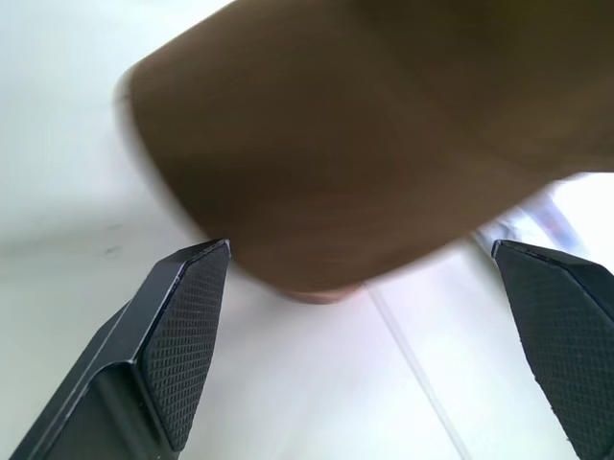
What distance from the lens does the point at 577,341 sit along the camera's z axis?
0.226 ft

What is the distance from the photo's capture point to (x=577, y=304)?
2.71 inches

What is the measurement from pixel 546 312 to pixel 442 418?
0.196 m

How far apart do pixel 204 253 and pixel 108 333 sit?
1.18 inches

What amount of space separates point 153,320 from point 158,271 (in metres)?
0.015

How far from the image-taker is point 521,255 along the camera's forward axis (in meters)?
0.089

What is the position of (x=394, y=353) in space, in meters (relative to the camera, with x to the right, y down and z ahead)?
(0.061, 0.082, 0.248)

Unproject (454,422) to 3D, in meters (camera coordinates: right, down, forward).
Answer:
(0.099, 0.126, 0.245)

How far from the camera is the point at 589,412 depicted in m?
0.066

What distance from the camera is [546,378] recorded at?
79 mm

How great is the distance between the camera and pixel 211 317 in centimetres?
8.9

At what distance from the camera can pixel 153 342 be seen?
6.0 cm

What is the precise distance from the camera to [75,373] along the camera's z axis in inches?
2.16

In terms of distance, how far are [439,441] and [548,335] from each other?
0.614 ft

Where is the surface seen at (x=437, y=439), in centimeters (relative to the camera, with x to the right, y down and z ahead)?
(8.2, 12.8, 22.8)

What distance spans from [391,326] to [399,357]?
0.022 metres

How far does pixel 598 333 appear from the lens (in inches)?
2.51

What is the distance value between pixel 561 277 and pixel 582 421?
0.026 m
